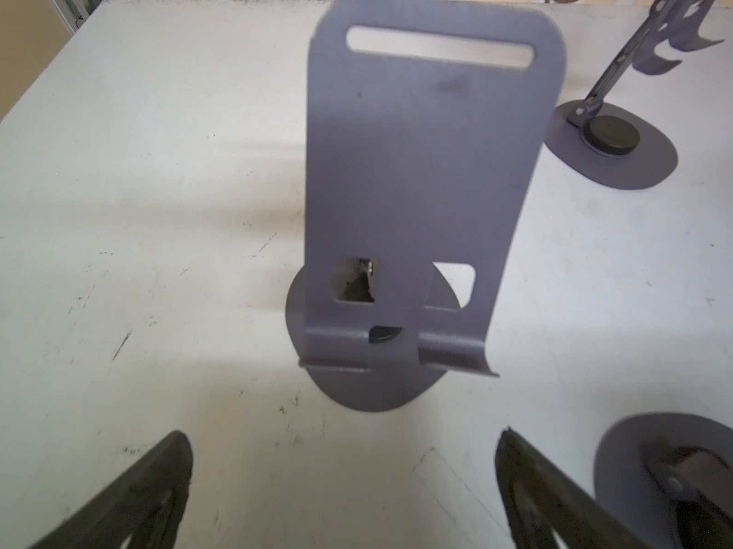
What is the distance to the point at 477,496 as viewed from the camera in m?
0.12

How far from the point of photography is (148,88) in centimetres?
22.8

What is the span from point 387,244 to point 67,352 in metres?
0.16

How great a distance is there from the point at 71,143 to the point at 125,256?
110 mm

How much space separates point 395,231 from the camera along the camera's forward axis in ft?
0.27

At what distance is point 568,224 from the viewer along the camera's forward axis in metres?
0.19

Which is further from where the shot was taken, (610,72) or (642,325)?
(610,72)

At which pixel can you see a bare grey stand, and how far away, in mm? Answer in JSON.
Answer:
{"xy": [420, 190], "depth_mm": 78}

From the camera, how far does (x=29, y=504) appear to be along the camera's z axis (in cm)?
10.7

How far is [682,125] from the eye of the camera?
0.24 m

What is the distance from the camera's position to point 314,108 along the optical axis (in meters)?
0.07

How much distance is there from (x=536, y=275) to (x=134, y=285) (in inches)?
8.33

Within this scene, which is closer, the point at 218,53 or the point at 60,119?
the point at 60,119

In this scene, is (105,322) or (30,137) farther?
(30,137)

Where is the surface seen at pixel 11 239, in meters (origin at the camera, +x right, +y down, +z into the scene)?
(-0.200, -0.019, 0.158)

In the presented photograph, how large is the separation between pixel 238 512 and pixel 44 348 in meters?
0.12

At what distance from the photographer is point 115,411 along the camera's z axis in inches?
4.86

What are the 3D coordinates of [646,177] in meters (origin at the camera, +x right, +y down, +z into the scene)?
(0.178, -0.058, 0.210)
